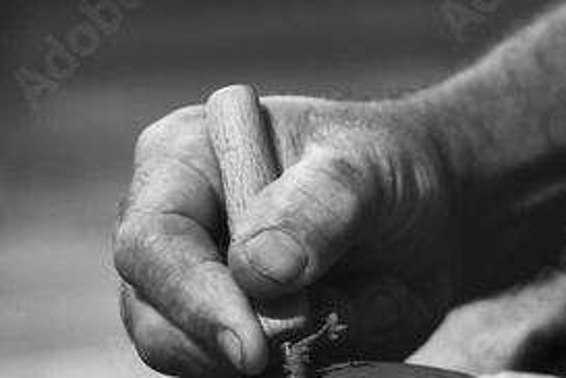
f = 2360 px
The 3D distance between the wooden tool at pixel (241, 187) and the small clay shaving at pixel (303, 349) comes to 7.5 centimetres.
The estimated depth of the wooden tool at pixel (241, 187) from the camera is 79.2 centimetres.
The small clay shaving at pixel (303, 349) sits 74.6 centimetres from the camera.
